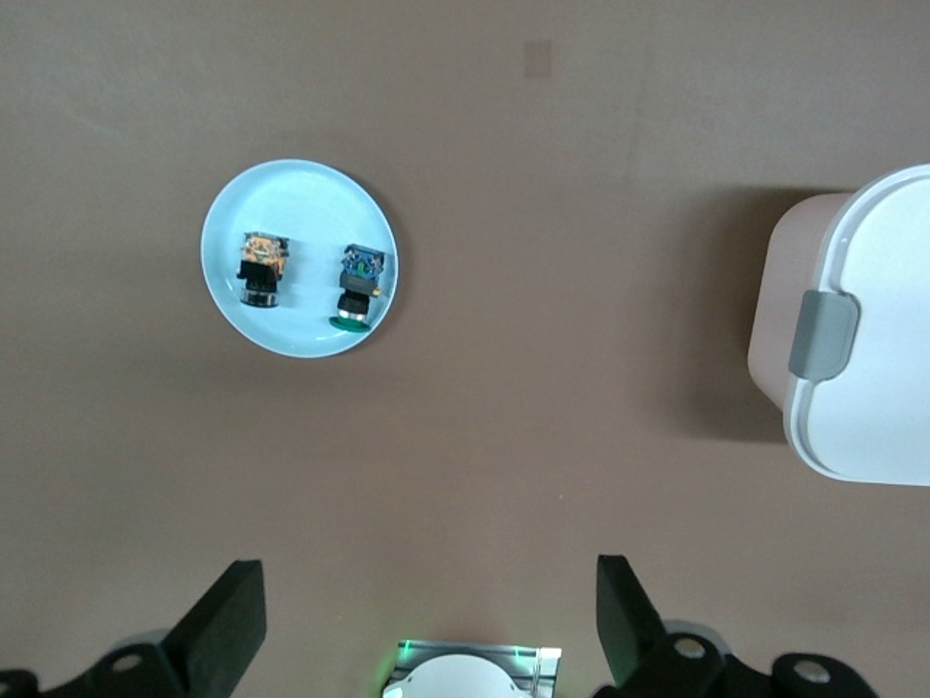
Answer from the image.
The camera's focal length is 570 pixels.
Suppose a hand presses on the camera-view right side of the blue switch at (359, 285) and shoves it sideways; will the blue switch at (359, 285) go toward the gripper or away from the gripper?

away from the gripper

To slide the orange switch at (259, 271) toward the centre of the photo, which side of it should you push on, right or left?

left

